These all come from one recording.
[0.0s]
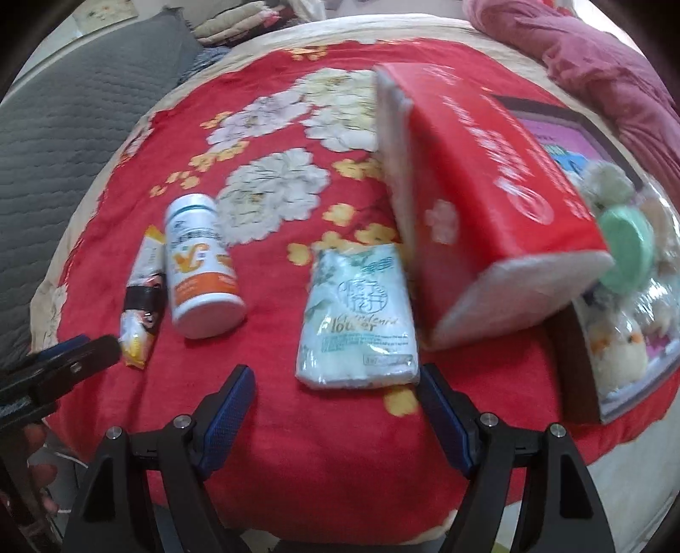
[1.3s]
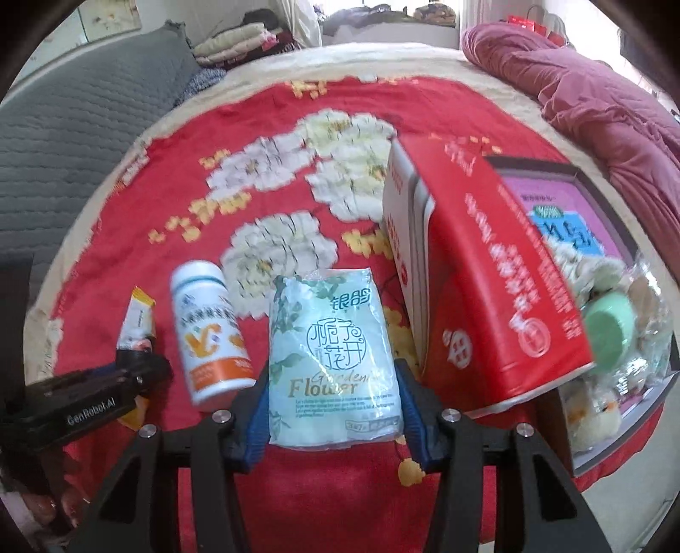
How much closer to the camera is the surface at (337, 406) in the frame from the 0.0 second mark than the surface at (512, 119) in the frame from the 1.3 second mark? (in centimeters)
21.4

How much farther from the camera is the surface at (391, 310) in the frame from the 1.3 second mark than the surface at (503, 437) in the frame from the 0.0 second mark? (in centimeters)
12.3

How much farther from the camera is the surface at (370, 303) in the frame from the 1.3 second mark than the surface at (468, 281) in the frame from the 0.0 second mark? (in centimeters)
3.6

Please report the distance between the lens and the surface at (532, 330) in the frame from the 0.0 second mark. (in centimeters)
12.2

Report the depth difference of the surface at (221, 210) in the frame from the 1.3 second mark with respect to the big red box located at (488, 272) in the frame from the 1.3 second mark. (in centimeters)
17.4

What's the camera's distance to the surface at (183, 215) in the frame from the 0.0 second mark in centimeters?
16.5

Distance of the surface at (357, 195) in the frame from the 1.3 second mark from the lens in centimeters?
24.4

